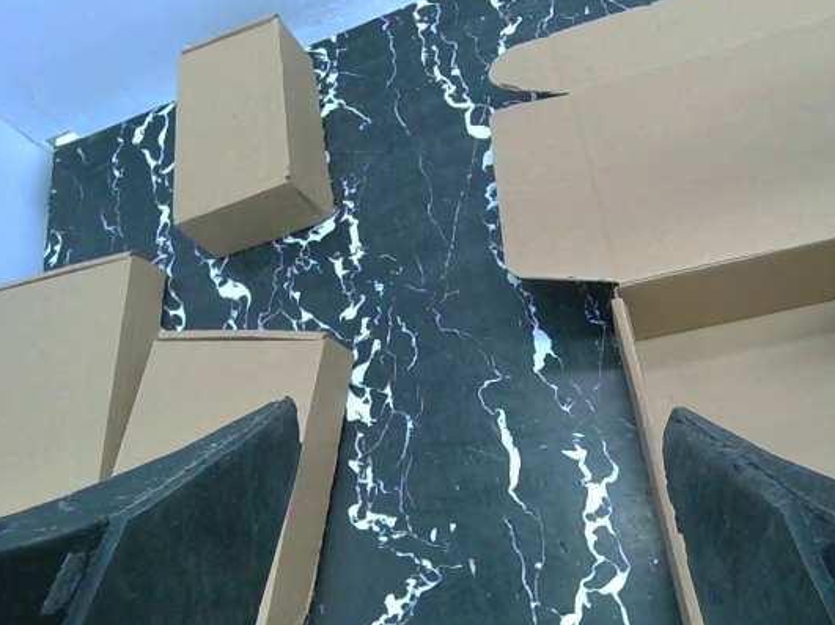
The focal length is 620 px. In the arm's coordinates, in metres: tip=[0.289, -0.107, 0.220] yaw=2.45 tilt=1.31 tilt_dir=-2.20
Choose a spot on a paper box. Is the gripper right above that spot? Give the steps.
Paper box: at (765, 143)
Where the gripper would land: (567, 534)
Gap right in the image ≈ 0.126 m
Gap up in the image ≈ 0.203 m
Image right, in the arm's axes = (cos(yaw), sin(yaw)) = (cos(2.45), sin(2.45)) = (-0.770, 0.638)
Image up, in the arm's axes = (-sin(yaw), cos(yaw)) = (-0.638, -0.770)
Move = gap right * image right + gap up * image up = 0.126 * (-0.770, 0.638) + 0.203 * (-0.638, -0.770) = (-0.227, -0.076) m
Target = tip + move = (0.289, -0.107) + (-0.227, -0.076) = (0.062, -0.183) m
Distance to move = sqrt((-0.227)^2 + (-0.076)^2) = 0.239 m
Lined up (within 0.02 m)? 0.239 >= 0.02, so no
